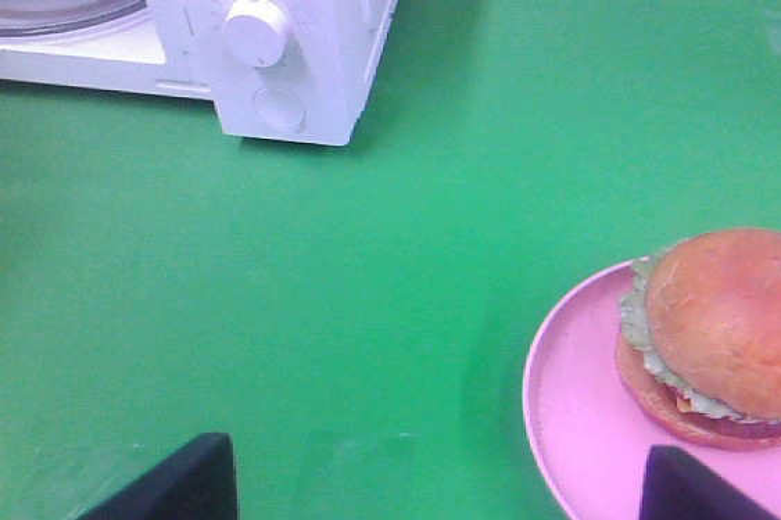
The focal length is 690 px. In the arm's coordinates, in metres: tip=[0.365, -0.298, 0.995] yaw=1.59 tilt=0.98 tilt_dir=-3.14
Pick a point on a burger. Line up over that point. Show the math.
Burger: at (744, 337)
Where the gripper would land: below the picture
Offset right in the picture ≈ 0.144 m
Offset up in the picture ≈ 0.127 m
Picture right, in the arm's axes = (cos(yaw), sin(yaw)) = (cos(1.59), sin(1.59)) = (-0.019, 1.000)
Picture up, in the arm's axes = (-sin(yaw), cos(yaw)) = (-1.000, -0.019)
Move = offset right × picture right + offset up × picture up = 0.144 × (-0.019, 1.000) + 0.127 × (-1.000, -0.019) = (-0.130, 0.142) m
Target = tip + move = (0.365, -0.298) + (-0.130, 0.142) = (0.235, -0.156) m
Length of the move = √((-0.130)² + 0.142²) = 0.193 m
Lined up before moving (within 0.02 m)? 0.193 ≥ 0.02, so no
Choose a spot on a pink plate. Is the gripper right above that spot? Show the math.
Pink plate: at (581, 416)
Where the gripper would land: below the picture
Offset right in the picture ≈ 0.087 m
Offset up in the picture ≈ 0.126 m
Picture right, in the arm's axes = (cos(yaw), sin(yaw)) = (cos(1.59), sin(1.59)) = (-0.019, 1.000)
Picture up, in the arm's axes = (-sin(yaw), cos(yaw)) = (-1.000, -0.019)
Move = offset right × picture right + offset up × picture up = 0.087 × (-0.019, 1.000) + 0.126 × (-1.000, -0.019) = (-0.128, 0.085) m
Target = tip + move = (0.365, -0.298) + (-0.128, 0.085) = (0.237, -0.213) m
Length of the move = √((-0.128)² + 0.085²) = 0.154 m
Lined up (within 0.02 m)? 0.154 ≥ 0.02, so no
